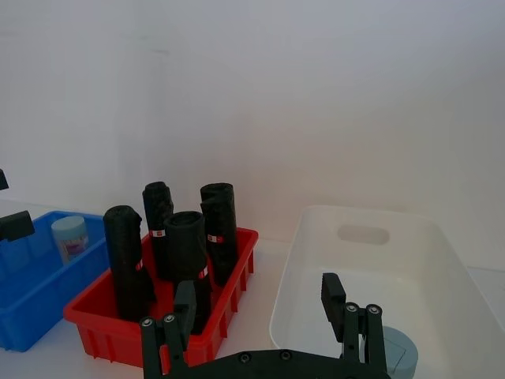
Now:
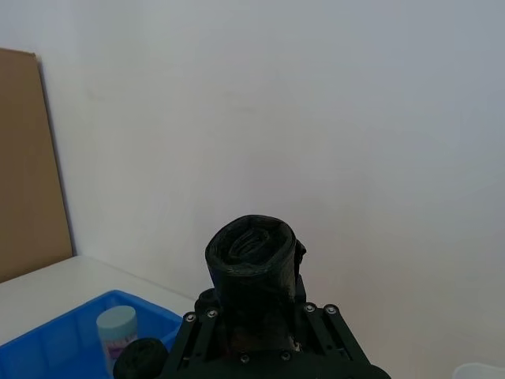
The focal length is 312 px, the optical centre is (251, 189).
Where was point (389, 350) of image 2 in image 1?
[271, 218]
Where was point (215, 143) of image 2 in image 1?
[133, 80]
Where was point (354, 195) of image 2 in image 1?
[244, 115]
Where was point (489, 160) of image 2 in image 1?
[318, 87]
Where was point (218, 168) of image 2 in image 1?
[137, 101]
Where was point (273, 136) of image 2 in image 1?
[183, 73]
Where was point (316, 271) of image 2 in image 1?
[221, 174]
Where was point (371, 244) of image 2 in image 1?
[256, 148]
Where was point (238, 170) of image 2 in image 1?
[156, 102]
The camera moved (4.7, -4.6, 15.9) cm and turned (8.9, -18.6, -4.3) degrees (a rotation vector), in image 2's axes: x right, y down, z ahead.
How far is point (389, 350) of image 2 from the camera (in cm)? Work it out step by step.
Match in image 1: (271, 218)
Lens distortion: small
Corrected for the turn = (271, 218) rotated by (-8.9, 18.6, 4.3) degrees = (377, 278)
Parallax in y = 278 - 350 = -72 px
Pixels from centre = 278 - 189 = 89 px
Depth = (focal length * move down - pixels from centre * move ahead) / parallax = (312 * (-4.6) - 89 * 15.9) / (-72) = (-1435.2 - 1415.1) / (-72) = -2850.3 / (-72) = 39.6 cm
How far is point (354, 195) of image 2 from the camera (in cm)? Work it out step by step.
Match in image 1: (244, 115)
Lens distortion: small
Corrected for the turn = (244, 115) rotated by (-8.9, 18.6, 4.3) degrees = (351, 166)
Parallax in y = 166 - 195 = -29 px
Pixels from centre = 166 - 189 = -23 px
Depth = (focal length * move down - pixels from centre * move ahead) / parallax = (312 * (-4.6) - (-23) * 15.9) / (-29) = (-1435.2 - (-365.7)) / (-29) = -1069.5 / (-29) = 36.9 cm
